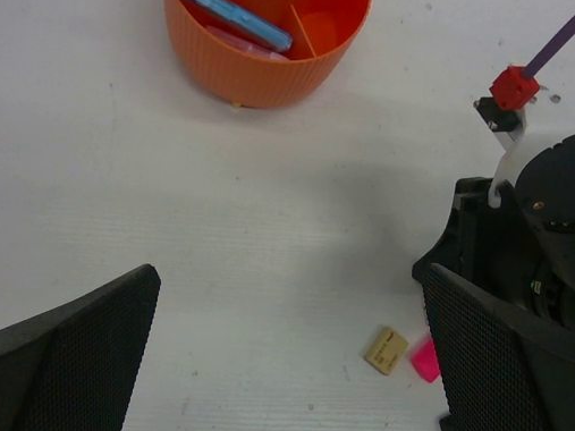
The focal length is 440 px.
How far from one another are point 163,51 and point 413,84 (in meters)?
0.23

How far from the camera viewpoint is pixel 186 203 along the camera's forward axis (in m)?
0.35

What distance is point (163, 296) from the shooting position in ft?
1.09

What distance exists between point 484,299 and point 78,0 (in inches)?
15.54

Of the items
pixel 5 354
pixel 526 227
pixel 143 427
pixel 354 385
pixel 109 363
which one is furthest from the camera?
pixel 354 385

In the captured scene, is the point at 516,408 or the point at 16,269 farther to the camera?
the point at 16,269

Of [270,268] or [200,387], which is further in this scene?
[270,268]

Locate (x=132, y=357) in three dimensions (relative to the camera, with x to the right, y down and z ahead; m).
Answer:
(-0.045, 0.042, 0.131)

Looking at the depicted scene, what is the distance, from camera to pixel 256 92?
0.34 metres

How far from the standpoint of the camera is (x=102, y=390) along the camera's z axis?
11.2cm

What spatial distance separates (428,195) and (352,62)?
14.4cm

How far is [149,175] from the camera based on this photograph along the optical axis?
1.150 feet

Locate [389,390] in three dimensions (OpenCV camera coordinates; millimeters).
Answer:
(84, 144, 357)

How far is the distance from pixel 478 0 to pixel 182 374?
1.563 feet

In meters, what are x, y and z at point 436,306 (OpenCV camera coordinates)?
(0.046, 0.028, 0.134)

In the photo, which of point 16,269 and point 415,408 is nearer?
point 16,269

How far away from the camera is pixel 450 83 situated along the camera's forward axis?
43.9 cm

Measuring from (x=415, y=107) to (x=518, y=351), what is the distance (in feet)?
1.23

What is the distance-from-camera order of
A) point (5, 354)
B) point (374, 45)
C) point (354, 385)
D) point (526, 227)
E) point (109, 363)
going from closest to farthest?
1. point (5, 354)
2. point (109, 363)
3. point (526, 227)
4. point (354, 385)
5. point (374, 45)

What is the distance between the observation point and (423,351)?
0.36m

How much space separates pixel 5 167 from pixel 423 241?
1.111 feet

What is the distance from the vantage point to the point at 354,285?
1.212ft

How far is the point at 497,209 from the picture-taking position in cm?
26.6
